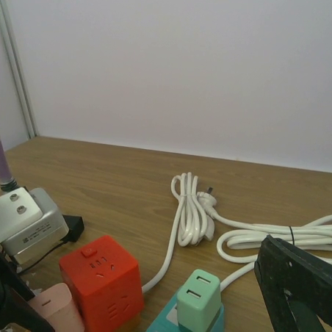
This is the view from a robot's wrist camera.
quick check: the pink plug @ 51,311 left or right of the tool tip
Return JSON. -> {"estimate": "left"}
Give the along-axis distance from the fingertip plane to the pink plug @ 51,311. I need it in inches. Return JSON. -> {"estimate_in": 3}
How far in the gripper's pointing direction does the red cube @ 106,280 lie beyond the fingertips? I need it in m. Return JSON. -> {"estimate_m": 0.10}
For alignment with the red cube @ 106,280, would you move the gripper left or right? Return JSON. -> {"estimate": "left"}
